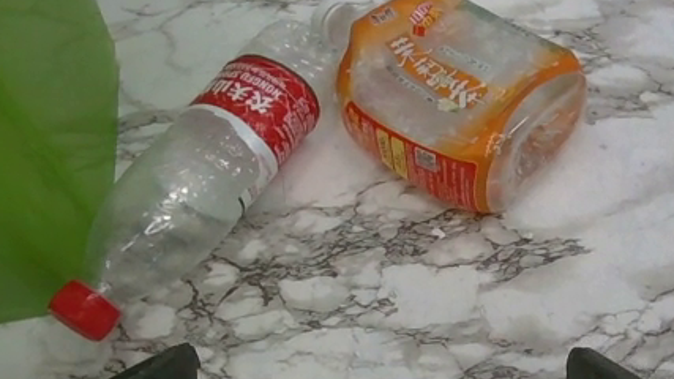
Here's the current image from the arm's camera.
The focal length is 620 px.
**Suppose the picture is rotated 270 degrees counterclockwise. Is the orange bottle located at [452, 95] then in the bottom or top half?**
Bottom

**Between the red-labelled bottle located at [199, 174] and the orange bottle located at [452, 95], which has the smaller pixel column number, counting from the image's left edge: the red-labelled bottle located at [199, 174] or the orange bottle located at [452, 95]?**
The red-labelled bottle

